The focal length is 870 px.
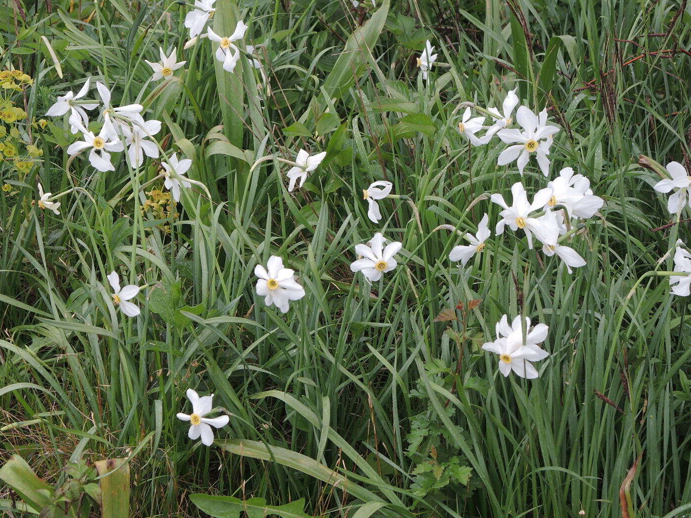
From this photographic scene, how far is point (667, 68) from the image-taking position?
9.00 feet

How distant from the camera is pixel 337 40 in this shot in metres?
2.85

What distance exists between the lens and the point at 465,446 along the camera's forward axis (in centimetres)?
163

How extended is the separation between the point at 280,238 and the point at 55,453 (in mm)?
784

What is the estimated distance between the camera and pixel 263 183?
2308 mm

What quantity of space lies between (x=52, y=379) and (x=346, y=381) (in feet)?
2.03

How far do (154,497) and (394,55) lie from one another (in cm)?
167

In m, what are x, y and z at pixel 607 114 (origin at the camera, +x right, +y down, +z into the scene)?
(0.71, -0.39, 2.38)

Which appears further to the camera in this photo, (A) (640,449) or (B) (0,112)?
(B) (0,112)

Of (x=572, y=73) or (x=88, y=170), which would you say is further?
(x=572, y=73)

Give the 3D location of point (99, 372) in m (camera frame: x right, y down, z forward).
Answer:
(-0.52, 0.24, 1.82)

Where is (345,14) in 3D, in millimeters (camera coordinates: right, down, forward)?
(-2, -813, 2878)

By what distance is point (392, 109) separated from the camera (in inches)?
86.5

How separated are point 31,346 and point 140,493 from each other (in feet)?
1.51

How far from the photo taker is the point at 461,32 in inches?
113

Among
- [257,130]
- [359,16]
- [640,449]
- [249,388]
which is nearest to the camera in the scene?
[640,449]

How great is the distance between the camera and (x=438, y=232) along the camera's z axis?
212 cm

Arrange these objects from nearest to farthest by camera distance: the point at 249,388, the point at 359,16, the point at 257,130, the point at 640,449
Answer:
1. the point at 640,449
2. the point at 249,388
3. the point at 257,130
4. the point at 359,16

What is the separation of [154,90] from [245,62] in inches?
13.6

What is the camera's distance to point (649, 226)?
2.15 meters

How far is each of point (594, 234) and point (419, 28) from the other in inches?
45.2

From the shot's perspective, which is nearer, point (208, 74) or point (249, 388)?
point (249, 388)

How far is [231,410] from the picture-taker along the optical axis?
1.76m
